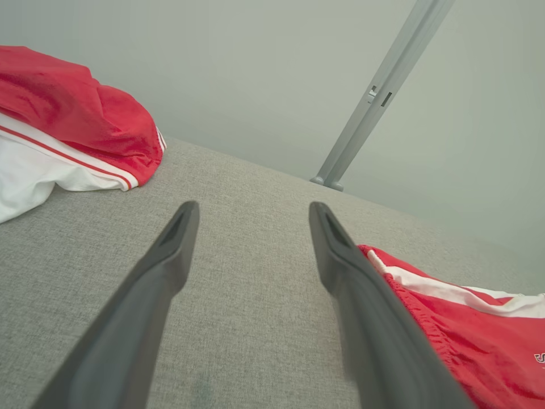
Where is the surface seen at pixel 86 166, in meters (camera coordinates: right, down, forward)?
(-0.179, -0.037, 0.248)

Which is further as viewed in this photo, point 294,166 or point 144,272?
point 294,166

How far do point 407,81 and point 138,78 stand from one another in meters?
0.612

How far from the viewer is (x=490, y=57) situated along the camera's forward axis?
2.069 ft

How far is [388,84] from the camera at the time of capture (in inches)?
25.75

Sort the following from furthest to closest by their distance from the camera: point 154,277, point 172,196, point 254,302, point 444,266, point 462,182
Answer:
point 462,182, point 444,266, point 172,196, point 254,302, point 154,277

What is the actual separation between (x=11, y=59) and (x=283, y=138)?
55.6 centimetres

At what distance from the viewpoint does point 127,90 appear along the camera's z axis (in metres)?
0.602

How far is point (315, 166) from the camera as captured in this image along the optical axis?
2.499 ft

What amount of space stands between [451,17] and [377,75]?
0.572 ft

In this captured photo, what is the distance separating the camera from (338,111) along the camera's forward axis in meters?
0.674

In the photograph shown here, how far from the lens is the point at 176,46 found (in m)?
0.560

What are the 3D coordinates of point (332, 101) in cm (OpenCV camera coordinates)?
(13.9, -24.2, 65.9)

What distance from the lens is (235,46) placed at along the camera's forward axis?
1.872 ft

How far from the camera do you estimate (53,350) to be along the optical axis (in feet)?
0.469

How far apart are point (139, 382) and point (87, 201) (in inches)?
8.54

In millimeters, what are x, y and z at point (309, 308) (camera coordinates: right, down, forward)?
(30, 86, 235)

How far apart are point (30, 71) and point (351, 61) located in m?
0.586

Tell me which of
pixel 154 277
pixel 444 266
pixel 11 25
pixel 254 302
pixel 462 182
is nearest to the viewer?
pixel 154 277

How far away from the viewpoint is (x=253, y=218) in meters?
0.297

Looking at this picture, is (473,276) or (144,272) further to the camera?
(473,276)

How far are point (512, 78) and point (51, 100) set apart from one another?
887 mm
